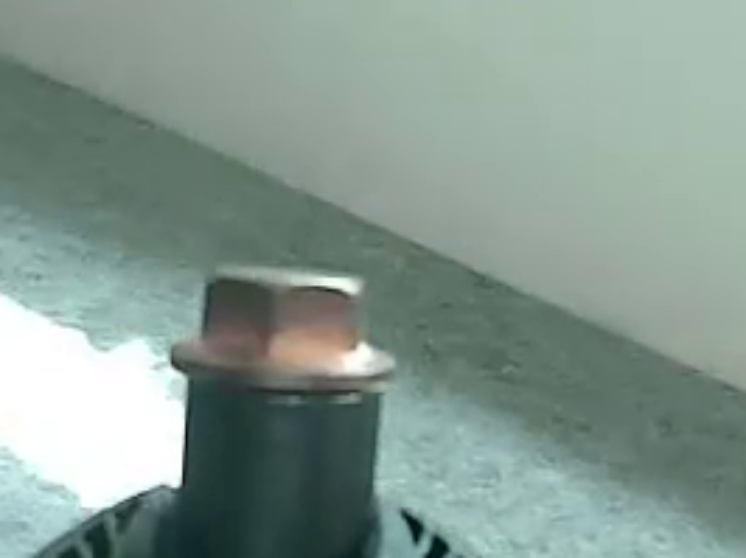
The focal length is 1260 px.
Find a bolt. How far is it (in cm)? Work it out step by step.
Location: (284, 326)
Opposite edges: (280, 389), (287, 269)
Span in pixels = √((287 - 280)² + (389 - 269)²) = 120 px
True span ≈ 1.2 cm
Distance = focal length · true span / span in pixels = 1260 · 1.2 / 120 = 12.6 cm
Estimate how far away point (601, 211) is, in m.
0.506
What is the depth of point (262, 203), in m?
0.567
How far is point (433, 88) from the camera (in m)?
0.534
